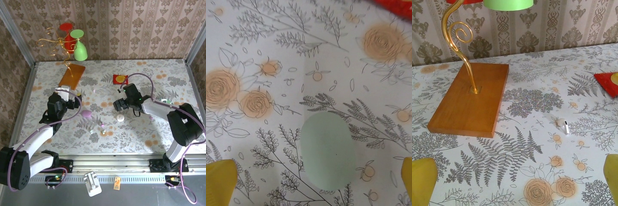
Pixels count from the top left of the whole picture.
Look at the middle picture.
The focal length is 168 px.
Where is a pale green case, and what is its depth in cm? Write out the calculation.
Position in the image: (327, 148)
Endpoints: (322, 112), (333, 190)
Apparent size = √((333 - 322)² + (190 - 112)²) = 79 px
Actual size ≈ 6.9 cm
Distance from the camera = focal length × actual size / apparent size = 168 × 6.9 / 79 = 14.7 cm
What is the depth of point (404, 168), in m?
0.093
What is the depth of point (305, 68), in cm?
16.8
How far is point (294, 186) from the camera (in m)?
0.144
